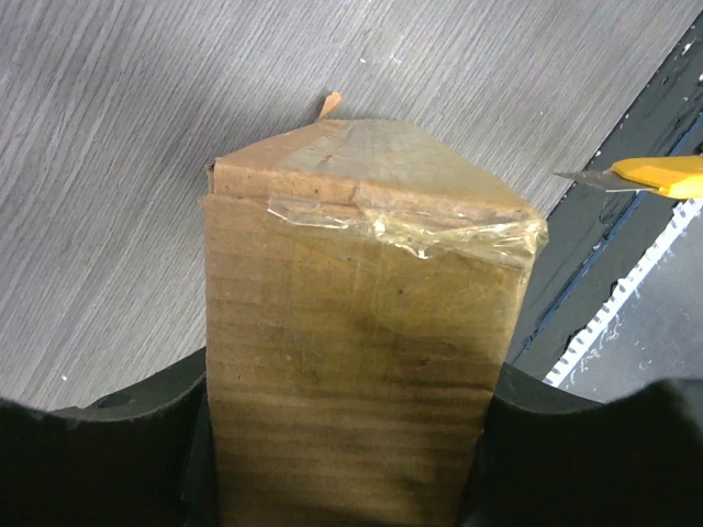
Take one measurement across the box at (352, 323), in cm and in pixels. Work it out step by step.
Actual span ≈ 5.1 cm
Endpoints: (208, 323), (514, 323)
Span in pixels = 514 − 208 = 306 px
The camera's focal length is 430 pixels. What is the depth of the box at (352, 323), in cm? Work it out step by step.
Distance = focal length × actual span / span in pixels = 430 × 5.1 / 306 = 7.2 cm
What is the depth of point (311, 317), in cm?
7.1
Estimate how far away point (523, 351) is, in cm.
34.5
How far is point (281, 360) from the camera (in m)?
0.073
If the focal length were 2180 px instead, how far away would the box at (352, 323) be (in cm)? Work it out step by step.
Distance = focal length × actual span / span in pixels = 2180 × 5.1 / 306 = 36.3 cm
